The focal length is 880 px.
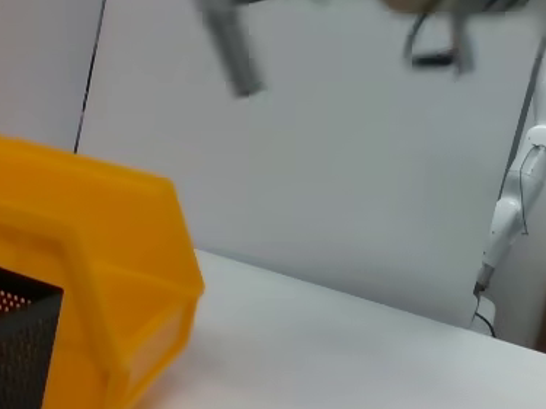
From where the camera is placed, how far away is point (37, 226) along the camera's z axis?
0.408 m

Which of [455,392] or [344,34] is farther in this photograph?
[344,34]

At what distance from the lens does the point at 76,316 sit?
0.413 metres

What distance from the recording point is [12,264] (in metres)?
0.420

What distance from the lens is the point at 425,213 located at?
2.633 ft

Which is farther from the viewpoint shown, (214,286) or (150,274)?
(214,286)

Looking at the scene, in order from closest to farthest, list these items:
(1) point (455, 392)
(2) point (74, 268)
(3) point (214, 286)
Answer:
(2) point (74, 268), (1) point (455, 392), (3) point (214, 286)

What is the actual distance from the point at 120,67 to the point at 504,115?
36.5 cm

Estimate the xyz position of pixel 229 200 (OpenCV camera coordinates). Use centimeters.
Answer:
(-4.2, -0.4, 85.1)

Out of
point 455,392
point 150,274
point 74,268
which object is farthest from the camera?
point 455,392

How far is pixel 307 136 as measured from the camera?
82.0cm

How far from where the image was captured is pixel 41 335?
341 millimetres

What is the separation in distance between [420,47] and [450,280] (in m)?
0.212

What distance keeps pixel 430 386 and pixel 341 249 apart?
0.214 m

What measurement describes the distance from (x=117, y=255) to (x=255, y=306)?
0.204 m

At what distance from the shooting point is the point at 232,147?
2.761 ft

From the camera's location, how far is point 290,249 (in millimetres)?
843

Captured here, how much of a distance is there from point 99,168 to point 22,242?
0.437ft

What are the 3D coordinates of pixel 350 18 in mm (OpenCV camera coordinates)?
(70, -169, 792)

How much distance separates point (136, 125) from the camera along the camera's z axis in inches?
33.98

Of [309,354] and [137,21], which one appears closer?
[309,354]

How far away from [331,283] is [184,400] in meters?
0.325

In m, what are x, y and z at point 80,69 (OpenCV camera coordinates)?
(-0.183, -0.130, 0.845)
